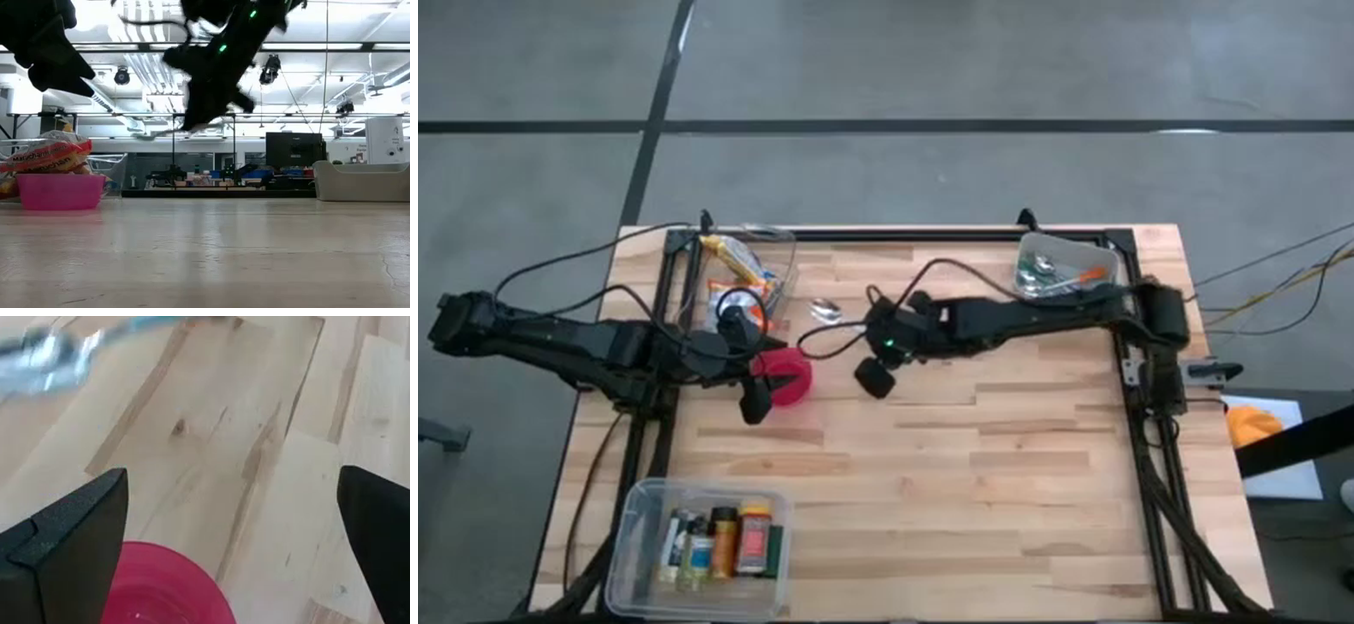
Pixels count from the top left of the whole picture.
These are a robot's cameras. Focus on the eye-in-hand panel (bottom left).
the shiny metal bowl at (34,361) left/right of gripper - Left.
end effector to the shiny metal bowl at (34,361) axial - 9 centimeters.
